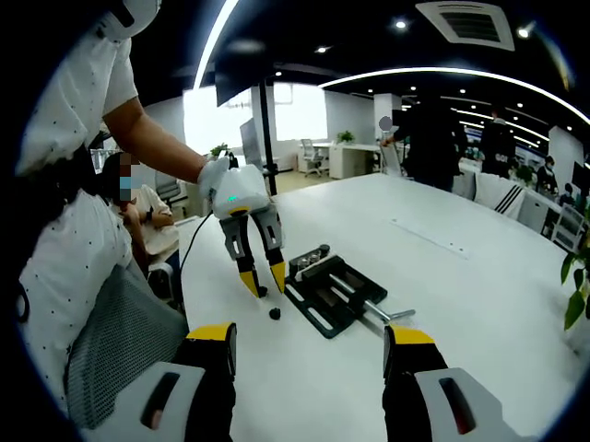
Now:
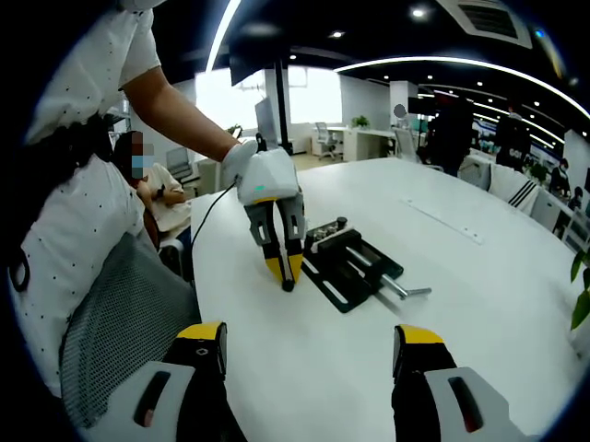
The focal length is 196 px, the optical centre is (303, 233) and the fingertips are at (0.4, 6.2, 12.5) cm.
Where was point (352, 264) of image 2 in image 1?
[336, 290]
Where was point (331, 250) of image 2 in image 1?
[315, 277]
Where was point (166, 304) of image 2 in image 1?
[159, 331]
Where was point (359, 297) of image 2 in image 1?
[343, 323]
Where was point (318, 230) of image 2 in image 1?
[301, 259]
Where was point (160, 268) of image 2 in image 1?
[151, 298]
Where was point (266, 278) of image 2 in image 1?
[253, 305]
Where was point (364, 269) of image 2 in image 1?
[348, 295]
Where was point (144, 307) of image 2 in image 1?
[138, 335]
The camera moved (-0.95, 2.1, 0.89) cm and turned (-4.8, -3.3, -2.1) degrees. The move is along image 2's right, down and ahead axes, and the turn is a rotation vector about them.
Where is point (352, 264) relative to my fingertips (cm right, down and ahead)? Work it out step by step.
Same point in image 1: (336, 290)
Lens distortion: too large to triangulate
Depth ≈ 30.2 cm
Right of the camera ≈ 7.7 cm
Down from the camera ≈ 4.9 cm
Offset = (right, down, depth) - fingertips = (7.7, 4.9, 30.2) - (0.4, 6.2, 12.5) = (7.3, -1.3, 17.7) cm
Would the fingertips close on that exact spot? no
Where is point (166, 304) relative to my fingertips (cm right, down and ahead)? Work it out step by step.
Same point in image 1: (159, 331)
Lens distortion: too large to triangulate
Depth ≈ 22.0 cm
Right of the camera ≈ -20.0 cm
Down from the camera ≈ 10.3 cm
Offset = (right, down, depth) - fingertips = (-20.0, 10.3, 22.0) - (0.4, 6.2, 12.5) = (-20.4, 4.1, 9.5) cm
Would the fingertips close on that exact spot? no
